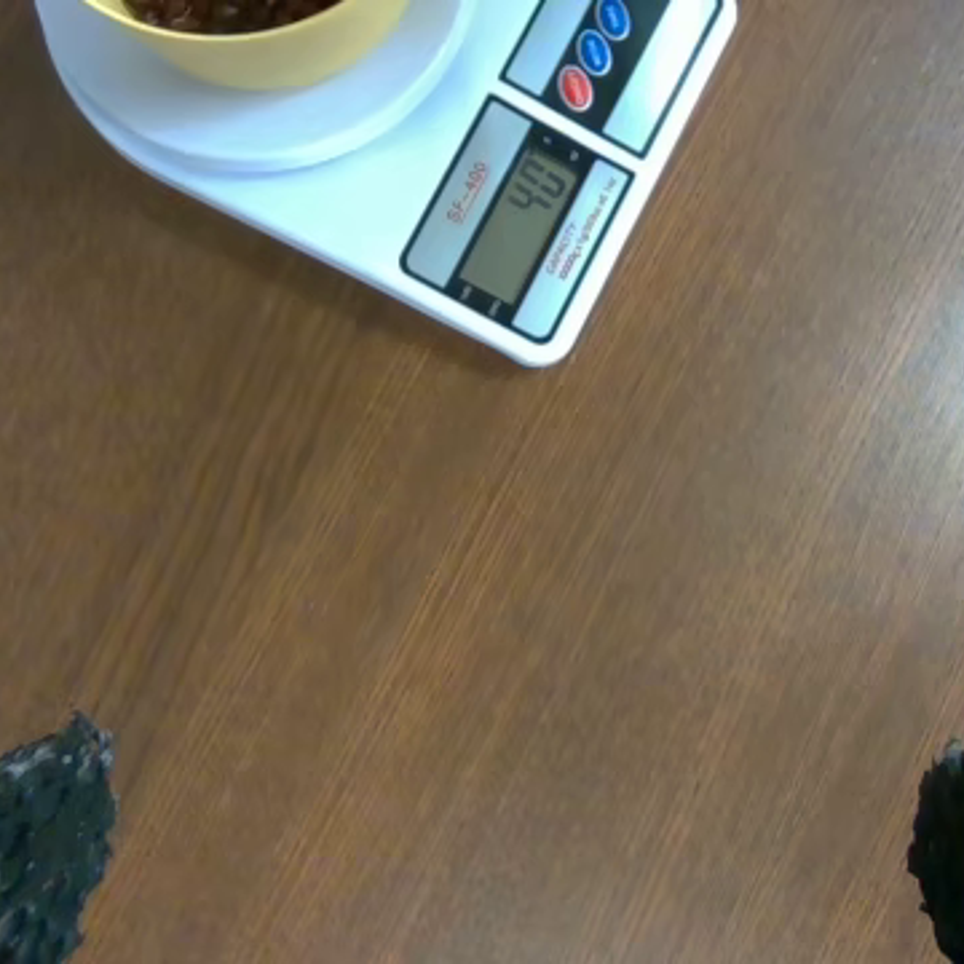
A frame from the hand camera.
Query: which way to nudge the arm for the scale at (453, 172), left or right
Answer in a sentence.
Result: The scale at (453, 172) is positioned to the gripper's left.
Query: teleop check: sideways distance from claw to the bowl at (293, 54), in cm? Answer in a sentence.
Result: Taken left-right from the claw, the bowl at (293, 54) is located 6.5 cm left.
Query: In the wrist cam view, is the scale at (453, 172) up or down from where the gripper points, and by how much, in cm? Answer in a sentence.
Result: To bring the jaws onto the scale at (453, 172) vertically in the wrist view, the gripper should travel 3.8 cm up.
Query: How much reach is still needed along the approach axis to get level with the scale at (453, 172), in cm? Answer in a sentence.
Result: The along-axis distance from the fingertips to the scale at (453, 172) works out to 23.1 cm.
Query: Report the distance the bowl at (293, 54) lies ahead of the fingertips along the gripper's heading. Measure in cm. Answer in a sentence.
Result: To be level with the bowl at (293, 54), the gripper must still advance 19.6 cm.
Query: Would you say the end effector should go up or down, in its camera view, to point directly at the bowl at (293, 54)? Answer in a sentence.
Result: In the camera picture, the vertical way to aim at the bowl at (293, 54) is up.
